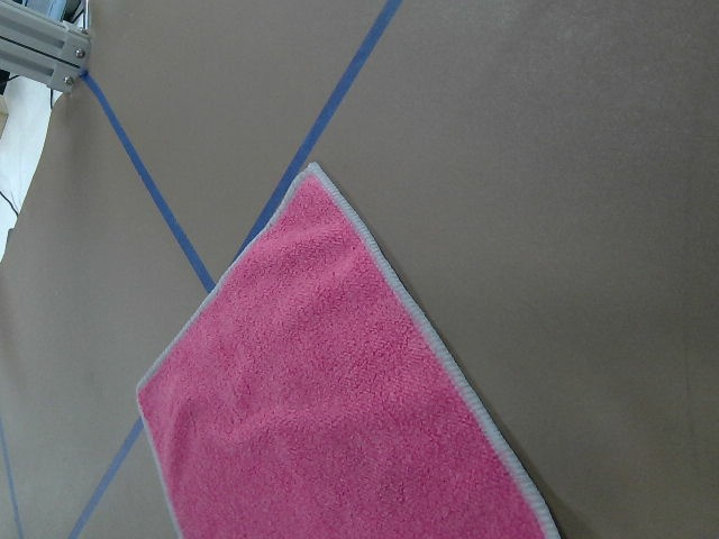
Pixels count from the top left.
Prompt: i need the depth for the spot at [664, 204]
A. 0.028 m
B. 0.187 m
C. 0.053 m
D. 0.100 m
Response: B. 0.187 m

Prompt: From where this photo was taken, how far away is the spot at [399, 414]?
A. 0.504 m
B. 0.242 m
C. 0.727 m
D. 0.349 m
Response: B. 0.242 m

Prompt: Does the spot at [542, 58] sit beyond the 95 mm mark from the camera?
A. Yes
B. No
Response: A. Yes

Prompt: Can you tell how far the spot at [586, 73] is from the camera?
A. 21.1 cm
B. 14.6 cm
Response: A. 21.1 cm

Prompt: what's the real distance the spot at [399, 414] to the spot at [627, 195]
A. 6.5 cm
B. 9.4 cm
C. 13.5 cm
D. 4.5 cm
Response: C. 13.5 cm

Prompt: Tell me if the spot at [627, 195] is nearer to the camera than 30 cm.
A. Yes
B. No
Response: A. Yes

